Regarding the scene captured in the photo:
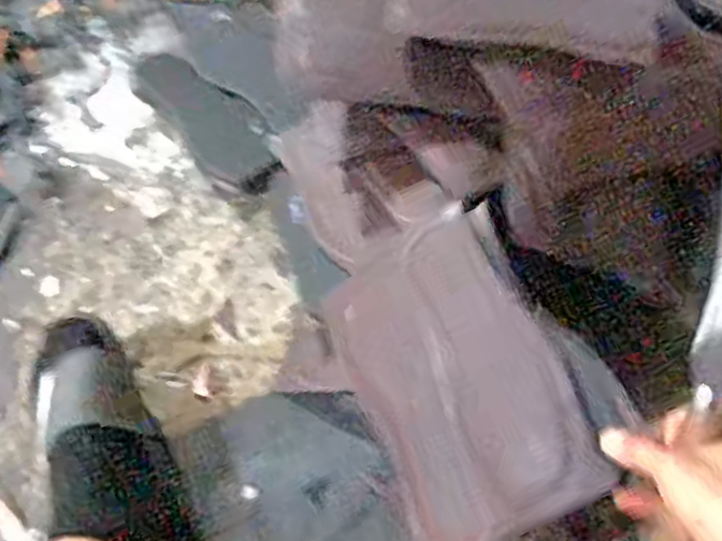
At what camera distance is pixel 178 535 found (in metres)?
0.65

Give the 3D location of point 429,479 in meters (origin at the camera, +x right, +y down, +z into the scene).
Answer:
(0.055, 0.167, 0.595)

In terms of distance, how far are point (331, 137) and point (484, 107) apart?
7.34 inches

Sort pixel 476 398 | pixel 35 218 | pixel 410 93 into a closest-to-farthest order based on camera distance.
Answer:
pixel 476 398 → pixel 410 93 → pixel 35 218

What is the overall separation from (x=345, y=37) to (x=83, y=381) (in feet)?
1.33

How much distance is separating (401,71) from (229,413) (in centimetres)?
37.1

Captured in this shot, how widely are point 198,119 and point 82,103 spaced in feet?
0.53

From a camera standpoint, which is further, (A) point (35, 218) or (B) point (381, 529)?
(A) point (35, 218)

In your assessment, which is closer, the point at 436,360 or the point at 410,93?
the point at 436,360

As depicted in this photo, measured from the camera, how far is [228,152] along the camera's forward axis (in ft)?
2.93

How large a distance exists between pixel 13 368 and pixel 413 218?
0.43 m

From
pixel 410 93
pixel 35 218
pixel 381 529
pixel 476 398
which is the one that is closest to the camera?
pixel 476 398

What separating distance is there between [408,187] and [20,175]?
0.48 m

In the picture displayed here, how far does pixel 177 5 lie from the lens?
3.436 feet

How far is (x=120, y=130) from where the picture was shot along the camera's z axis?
0.93 metres

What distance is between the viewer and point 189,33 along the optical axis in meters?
1.02

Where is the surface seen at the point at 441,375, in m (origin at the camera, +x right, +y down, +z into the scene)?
(0.065, 0.085, 0.603)

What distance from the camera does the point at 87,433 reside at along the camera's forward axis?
0.66m

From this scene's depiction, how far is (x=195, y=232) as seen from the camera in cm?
85.6

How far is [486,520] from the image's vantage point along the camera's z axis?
21.66 inches

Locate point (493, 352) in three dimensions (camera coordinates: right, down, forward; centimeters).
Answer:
(10.3, 6.4, 57.8)

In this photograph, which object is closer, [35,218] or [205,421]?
[205,421]

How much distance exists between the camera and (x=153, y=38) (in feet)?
3.33
